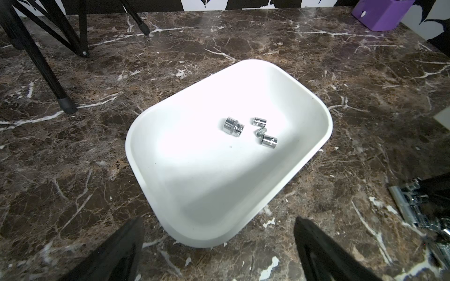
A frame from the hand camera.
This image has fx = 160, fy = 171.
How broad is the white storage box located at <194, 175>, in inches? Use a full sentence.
Side to side, the width of the white storage box located at <194, 175> is about 6.5 inches.

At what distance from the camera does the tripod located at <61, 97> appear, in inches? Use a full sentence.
From the lens, the tripod located at <61, 97> is about 9.5 inches away.

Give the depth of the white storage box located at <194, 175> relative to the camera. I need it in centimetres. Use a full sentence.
Relative to the camera, the white storage box located at <194, 175> sits at a depth of 22.1 centimetres.

